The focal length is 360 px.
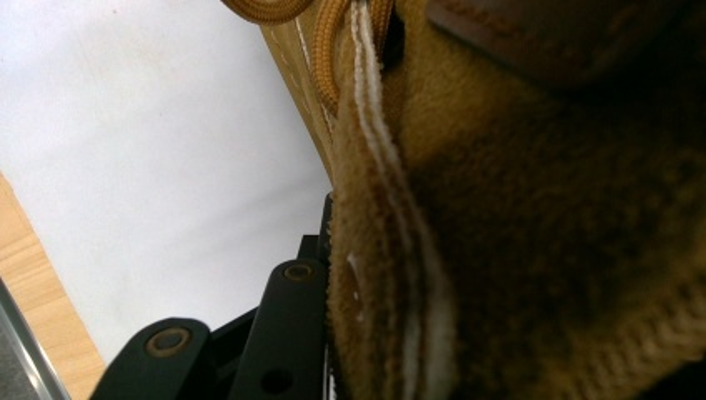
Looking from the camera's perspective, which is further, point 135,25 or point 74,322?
point 74,322

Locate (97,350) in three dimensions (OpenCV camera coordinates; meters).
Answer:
(-0.144, 0.085, 0.202)

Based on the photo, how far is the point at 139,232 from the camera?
0.595 feet

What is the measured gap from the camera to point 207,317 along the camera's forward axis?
0.19 m

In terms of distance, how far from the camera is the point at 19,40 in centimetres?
16.7

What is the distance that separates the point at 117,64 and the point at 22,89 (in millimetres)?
48

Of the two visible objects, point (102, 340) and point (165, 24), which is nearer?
point (165, 24)

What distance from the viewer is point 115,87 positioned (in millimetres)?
170

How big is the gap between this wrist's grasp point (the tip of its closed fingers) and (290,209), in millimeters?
77

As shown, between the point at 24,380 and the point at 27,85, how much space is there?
16.4 centimetres

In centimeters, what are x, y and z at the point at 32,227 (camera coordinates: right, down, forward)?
(-17.6, 1.5, 19.7)

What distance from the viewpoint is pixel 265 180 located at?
176 mm

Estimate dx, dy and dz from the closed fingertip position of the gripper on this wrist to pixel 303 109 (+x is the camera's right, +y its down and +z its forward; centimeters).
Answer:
(-3.2, -4.9, 5.3)

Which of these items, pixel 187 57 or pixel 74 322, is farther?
pixel 74 322

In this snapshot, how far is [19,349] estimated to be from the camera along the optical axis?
0.20m

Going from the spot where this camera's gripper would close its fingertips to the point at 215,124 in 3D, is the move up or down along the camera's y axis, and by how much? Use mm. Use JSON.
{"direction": "up", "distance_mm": 44}

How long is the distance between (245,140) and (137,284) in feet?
0.31

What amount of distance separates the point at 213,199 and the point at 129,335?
0.09 metres

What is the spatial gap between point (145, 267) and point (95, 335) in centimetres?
4.9

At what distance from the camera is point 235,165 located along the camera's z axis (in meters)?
0.17

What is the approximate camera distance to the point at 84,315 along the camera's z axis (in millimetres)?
189

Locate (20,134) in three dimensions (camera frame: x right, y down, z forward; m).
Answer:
(-0.161, -0.032, 0.174)

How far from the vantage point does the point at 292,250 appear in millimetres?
183

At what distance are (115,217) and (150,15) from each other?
0.10 m
